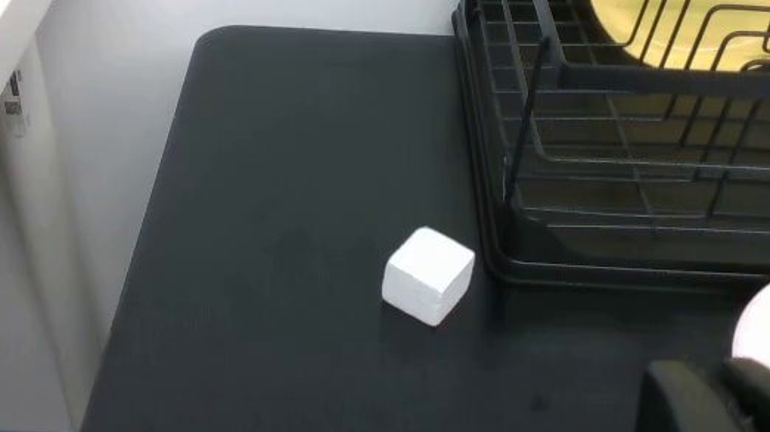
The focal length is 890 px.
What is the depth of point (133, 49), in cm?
75.7
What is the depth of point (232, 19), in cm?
74.3
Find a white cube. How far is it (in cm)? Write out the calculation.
Location: (428, 274)
Opposite edges: (407, 313), (448, 237)
Apparent size = √((448 - 407)² + (313 - 237)²) = 86 px
True size ≈ 4.6 cm
Depth = focal length · true size / apparent size = 890 · 4.6 / 86 = 47.6 cm
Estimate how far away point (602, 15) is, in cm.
62.4
